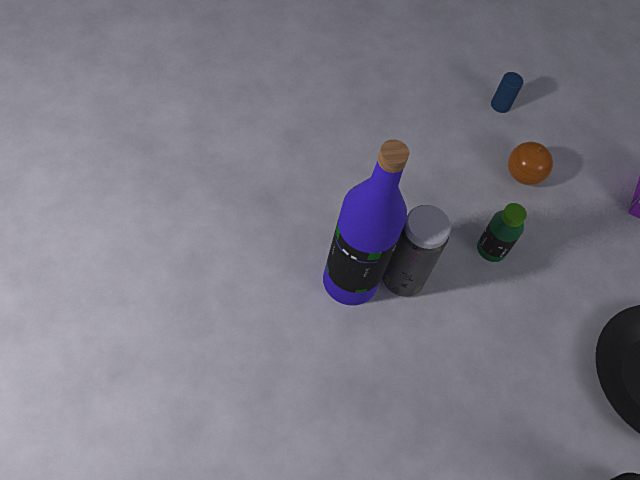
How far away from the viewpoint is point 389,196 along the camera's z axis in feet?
2.730

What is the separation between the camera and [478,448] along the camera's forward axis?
95.2cm

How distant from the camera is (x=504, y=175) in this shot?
1.163 m

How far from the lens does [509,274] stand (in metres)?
1.079

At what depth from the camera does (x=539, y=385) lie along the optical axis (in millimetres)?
1003

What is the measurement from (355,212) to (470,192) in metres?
0.339

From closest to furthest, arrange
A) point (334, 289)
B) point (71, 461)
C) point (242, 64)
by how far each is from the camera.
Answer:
point (71, 461), point (334, 289), point (242, 64)

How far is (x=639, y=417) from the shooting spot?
3.233 ft

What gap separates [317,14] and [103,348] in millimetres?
662

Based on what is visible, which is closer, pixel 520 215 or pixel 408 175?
pixel 520 215

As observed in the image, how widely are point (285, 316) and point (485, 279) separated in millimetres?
288

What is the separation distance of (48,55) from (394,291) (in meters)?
0.640

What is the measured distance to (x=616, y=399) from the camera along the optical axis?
3.244 ft

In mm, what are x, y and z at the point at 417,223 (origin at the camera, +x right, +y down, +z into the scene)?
(117, -20, 923)

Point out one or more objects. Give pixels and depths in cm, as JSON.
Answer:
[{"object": "jar", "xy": [417, 250], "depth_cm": 92.7}, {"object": "bottle", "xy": [502, 233], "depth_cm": 102.5}]

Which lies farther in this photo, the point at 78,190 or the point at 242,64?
the point at 242,64

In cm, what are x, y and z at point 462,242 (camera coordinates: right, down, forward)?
(20.4, 0.4, 109.6)

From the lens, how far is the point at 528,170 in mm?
1114
